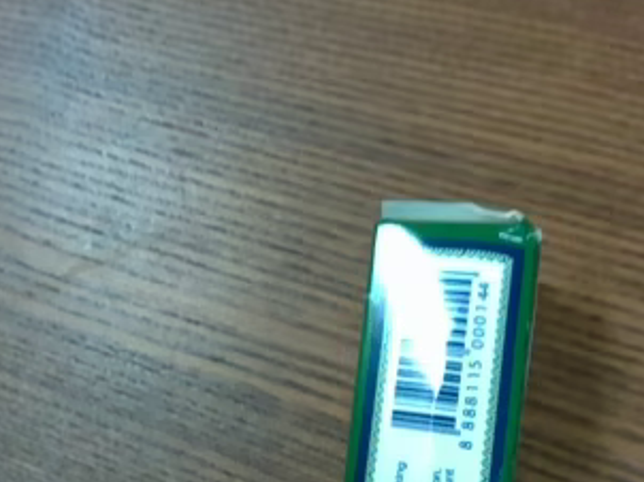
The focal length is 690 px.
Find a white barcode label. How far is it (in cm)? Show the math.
Location: (444, 284)
Edge pixels: (364, 471), (490, 481)
Apparent size = sqrt((490 - 364)^2 + (481 - 471)^2) = 126 px
True size ≈ 1.7 cm
Depth = focal length * true size / apparent size = 690 * 1.7 / 126 = 9.3 cm
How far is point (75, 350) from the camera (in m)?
0.147
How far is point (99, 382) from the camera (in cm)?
14.6
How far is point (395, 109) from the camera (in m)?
0.141
